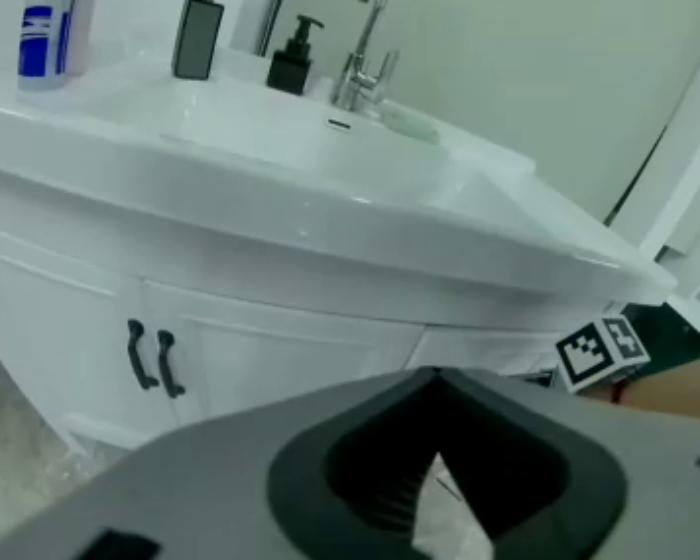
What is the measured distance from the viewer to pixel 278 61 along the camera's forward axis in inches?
17.37

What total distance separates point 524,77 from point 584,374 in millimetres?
882

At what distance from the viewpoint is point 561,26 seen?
530mm

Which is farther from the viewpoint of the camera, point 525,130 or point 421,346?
point 525,130

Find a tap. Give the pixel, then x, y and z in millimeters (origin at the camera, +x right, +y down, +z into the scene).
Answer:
(354, 63), at (-12, -387, 459)

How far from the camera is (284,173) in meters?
0.179

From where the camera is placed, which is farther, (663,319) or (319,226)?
(663,319)

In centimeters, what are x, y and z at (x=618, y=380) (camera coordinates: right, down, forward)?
(26.2, 11.9, 22.2)

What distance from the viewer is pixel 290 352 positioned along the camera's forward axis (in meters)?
0.340

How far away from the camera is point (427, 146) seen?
1.728 feet

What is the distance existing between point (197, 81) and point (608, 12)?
3.897ft

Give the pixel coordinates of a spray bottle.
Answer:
(50, 6)

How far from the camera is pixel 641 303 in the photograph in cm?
29.3

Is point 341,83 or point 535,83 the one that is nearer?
point 341,83

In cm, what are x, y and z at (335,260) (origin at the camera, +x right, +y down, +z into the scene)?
(-1.3, -1.6, 25.4)

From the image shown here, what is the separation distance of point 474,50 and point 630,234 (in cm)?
109.1

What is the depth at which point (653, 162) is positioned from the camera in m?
0.784

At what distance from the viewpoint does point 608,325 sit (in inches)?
9.23

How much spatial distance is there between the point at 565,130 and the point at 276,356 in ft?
3.602

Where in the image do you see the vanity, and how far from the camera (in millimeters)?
(307, 293), 282 millimeters
